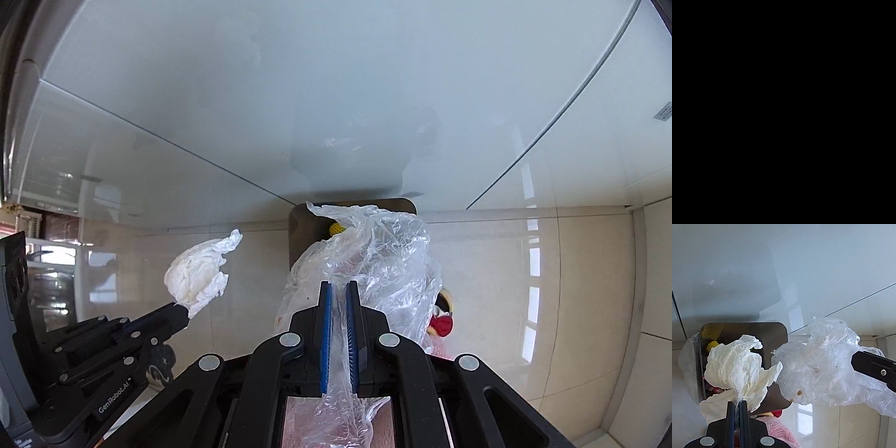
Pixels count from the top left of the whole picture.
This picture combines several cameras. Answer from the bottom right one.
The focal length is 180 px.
Query: Quick one: the open dark trash bin near [775, 332] or point [787, 282], which is farther out from the camera?
Result: the open dark trash bin near [775, 332]
Query: is the crumpled white paper tissue near [737, 372] closer than 5 cm to the camera
Result: no
Query: which is deeper point [695, 225] or point [753, 256]
Result: point [753, 256]
Query: In this image, which is closer: point [673, 295] or point [874, 372]?
Result: point [874, 372]
Query: How far off is point [695, 358] from whoever took this picture (centimeters)?
Result: 35.9 cm
Query: Estimate how far from the lens point [731, 389] is. Measure in centimeters.
Result: 11.7 cm
Query: What's the 3D distance point [695, 358] to the open dark trash bin near [775, 332] (centimeters)?
Result: 19.1 cm
Query: Find the distance between point [874, 372] and the crumpled white paper tissue near [737, 372]. Measure in centimeters.
Result: 11.0 cm
